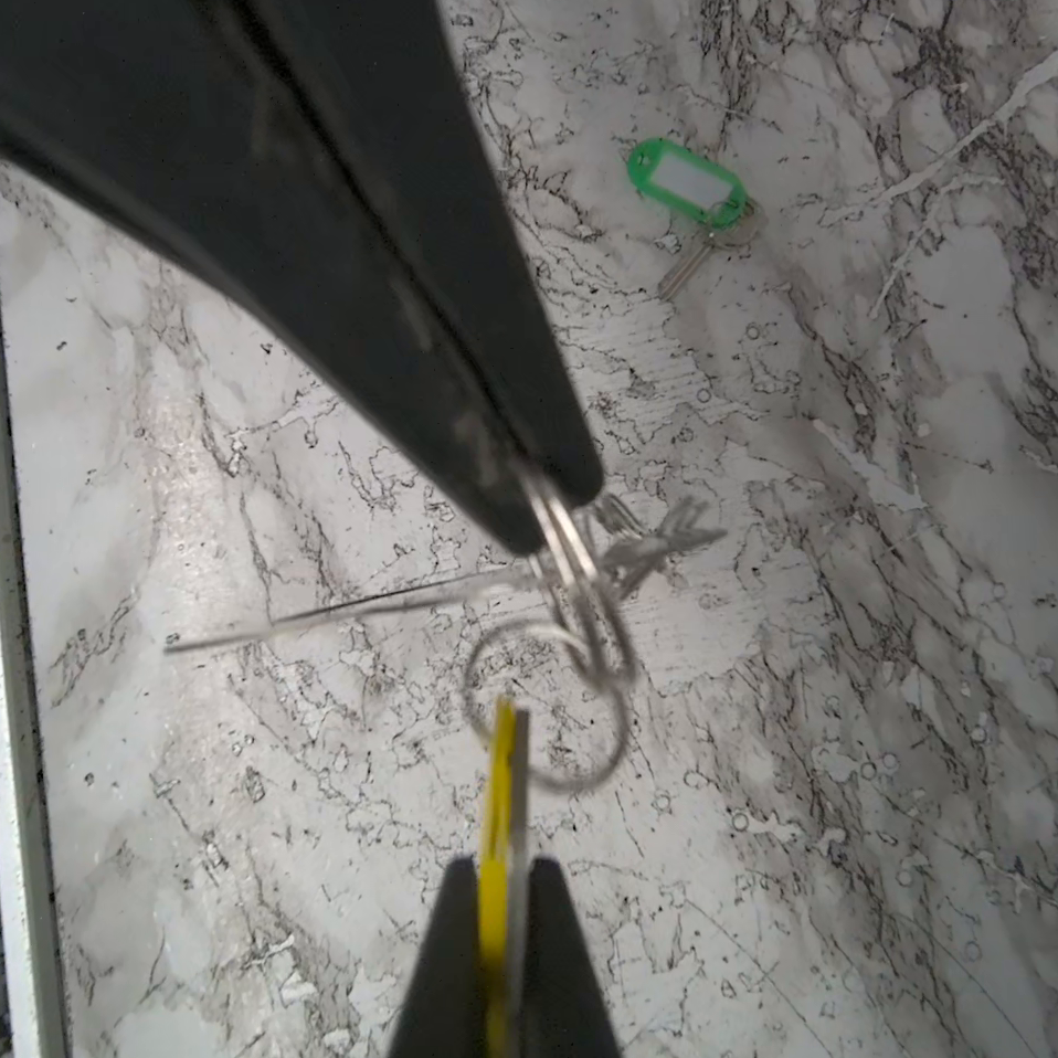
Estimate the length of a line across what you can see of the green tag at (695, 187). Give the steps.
True span ≈ 5.0 cm
Edge pixels: (629, 154), (744, 211)
Span in the image = sqrt((744 - 629)^2 + (211 - 154)^2) = 128 px
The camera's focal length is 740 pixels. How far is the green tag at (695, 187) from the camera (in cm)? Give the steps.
Distance from the camera = focal length * true span / span in the image = 740 * 5.0 / 128 = 28.9 cm
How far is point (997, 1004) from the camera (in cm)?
24.0
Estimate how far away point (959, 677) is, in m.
0.259
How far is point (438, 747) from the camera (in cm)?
25.6
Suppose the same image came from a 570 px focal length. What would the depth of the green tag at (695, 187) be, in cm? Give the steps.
Distance from the camera = focal length * true span / span in the image = 570 * 5.0 / 128 = 22.3 cm
